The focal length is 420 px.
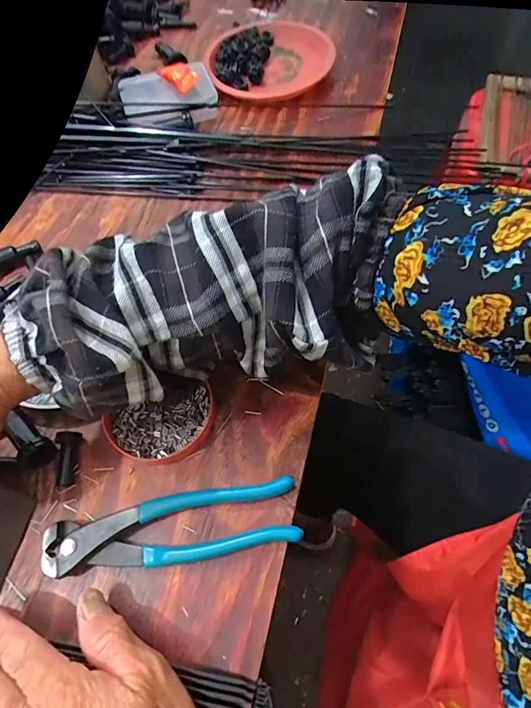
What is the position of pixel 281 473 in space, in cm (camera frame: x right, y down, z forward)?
(1.2, 8.4, 29.5)

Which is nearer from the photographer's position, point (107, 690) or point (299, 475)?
point (107, 690)

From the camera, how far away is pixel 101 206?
0.427m

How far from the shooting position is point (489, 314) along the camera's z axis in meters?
0.178

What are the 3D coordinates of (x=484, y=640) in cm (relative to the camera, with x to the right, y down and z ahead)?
(18.3, 23.9, 34.9)

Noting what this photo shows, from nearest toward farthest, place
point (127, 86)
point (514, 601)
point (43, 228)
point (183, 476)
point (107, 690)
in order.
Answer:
point (107, 690)
point (514, 601)
point (183, 476)
point (43, 228)
point (127, 86)

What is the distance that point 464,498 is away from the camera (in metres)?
0.447

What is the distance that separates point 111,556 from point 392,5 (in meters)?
0.694

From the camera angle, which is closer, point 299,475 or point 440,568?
point 299,475

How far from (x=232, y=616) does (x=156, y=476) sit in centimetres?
10.2

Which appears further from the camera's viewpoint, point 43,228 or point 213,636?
point 43,228

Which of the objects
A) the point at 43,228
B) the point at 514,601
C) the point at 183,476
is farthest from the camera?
the point at 43,228

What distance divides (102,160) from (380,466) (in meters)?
0.462

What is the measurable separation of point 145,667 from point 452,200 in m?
0.284

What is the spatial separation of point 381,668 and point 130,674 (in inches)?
14.66

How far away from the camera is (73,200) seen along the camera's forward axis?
0.434 metres

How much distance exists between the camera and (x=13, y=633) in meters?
0.228

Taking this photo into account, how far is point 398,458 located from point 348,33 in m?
0.554

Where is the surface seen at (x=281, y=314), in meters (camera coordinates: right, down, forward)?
(0.008, -0.020, 0.208)

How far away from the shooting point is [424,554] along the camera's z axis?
1.477ft

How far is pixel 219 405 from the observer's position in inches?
12.48

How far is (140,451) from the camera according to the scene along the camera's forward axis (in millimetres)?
300

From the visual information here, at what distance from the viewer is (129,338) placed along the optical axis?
210 millimetres
